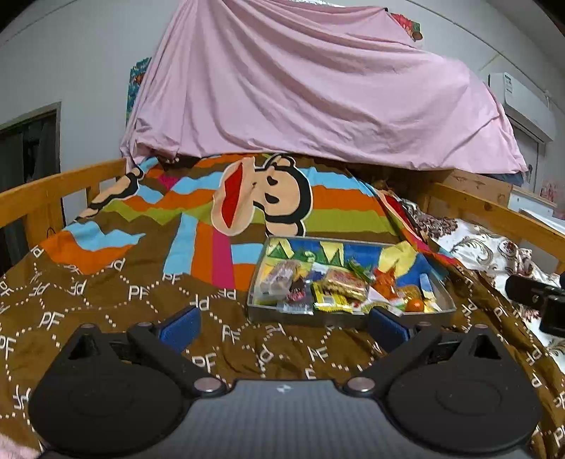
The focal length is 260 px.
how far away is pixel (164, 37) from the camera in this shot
The camera is 723 mm from pixel (164, 37).

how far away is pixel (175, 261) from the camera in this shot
The camera is 425 mm from pixel (175, 261).

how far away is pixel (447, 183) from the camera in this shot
The camera is 783 mm from pixel (447, 183).

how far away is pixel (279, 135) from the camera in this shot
The camera is 838 mm from pixel (279, 135).

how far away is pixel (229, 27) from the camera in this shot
The camera is 777 mm from pixel (229, 27).

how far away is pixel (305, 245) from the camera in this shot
The camera is 599 mm from pixel (305, 245).

